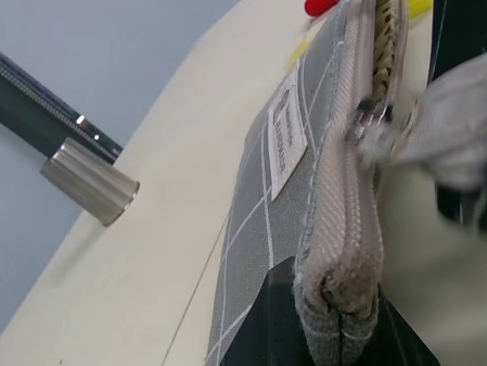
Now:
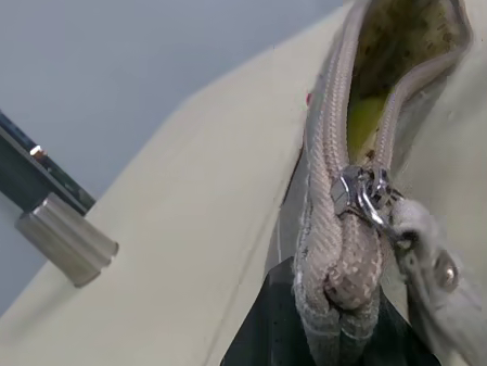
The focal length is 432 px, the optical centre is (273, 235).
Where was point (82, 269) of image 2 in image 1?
[107, 208]
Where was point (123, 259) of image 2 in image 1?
[143, 195]
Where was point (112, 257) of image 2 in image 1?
[133, 195]
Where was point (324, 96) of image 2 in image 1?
moved
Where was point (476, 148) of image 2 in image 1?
hidden
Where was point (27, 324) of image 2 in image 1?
[66, 265]
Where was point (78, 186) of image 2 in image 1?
[107, 137]
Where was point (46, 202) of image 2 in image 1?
[64, 146]
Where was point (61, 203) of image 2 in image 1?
[79, 146]
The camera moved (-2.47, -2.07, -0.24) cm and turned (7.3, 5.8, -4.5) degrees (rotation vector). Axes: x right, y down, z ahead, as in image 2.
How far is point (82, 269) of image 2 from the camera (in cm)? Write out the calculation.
Same point in image 1: (107, 208)
Lens distortion: small
Without the rotation = (107, 208) rotated by (-7.3, -5.8, 4.5) degrees = (56, 248)
Parallax in x = 56 − 82 = -26 px
Pixels from centre = 56 − 273 = -217 px
Depth = (focal length × move right − pixels from centre × move ahead) ÷ parallax = (432 × (-2.47) − (-217) × (-0.24)) ÷ (-26) = (-1067.04 − 52.08) ÷ (-26) = -1119.12 ÷ (-26) = 43.0 cm
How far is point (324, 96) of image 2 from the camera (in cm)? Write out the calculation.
Same point in image 1: it moved, so can't triangulate
Depth by eye ≈ 8.8 cm
